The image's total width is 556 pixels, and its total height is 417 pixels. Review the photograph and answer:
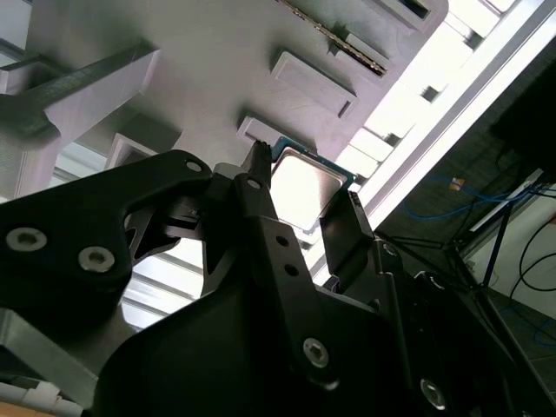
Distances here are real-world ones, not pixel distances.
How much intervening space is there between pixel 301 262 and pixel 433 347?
0.04 meters

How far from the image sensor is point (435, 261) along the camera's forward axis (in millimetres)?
1317

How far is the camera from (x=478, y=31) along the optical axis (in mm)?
216

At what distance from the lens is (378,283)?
104 mm

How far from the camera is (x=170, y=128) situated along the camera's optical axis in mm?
247

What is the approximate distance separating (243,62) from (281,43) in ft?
0.09

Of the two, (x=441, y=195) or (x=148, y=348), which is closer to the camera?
(x=148, y=348)

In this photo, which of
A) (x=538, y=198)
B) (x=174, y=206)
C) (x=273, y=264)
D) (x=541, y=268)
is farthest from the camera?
(x=541, y=268)

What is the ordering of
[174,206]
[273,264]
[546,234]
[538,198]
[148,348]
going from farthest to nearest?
[546,234], [538,198], [174,206], [273,264], [148,348]

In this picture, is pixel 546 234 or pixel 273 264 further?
pixel 546 234

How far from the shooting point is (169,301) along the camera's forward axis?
36.0 centimetres

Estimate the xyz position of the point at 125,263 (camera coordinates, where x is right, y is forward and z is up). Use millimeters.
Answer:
(-31, 69, -12)

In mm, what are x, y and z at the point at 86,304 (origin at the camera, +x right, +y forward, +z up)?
(-36, 64, -19)

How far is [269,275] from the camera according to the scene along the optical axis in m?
0.08

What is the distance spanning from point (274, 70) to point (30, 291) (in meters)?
0.19

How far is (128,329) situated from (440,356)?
0.232ft

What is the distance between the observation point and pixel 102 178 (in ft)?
0.29

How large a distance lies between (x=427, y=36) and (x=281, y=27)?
9.1 cm

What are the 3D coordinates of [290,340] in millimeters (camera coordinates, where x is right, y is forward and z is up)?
(3, 65, -25)

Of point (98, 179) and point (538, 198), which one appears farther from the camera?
point (538, 198)

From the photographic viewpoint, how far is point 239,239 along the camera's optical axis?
9.6cm

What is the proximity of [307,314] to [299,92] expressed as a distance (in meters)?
0.19

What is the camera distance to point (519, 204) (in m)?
1.11
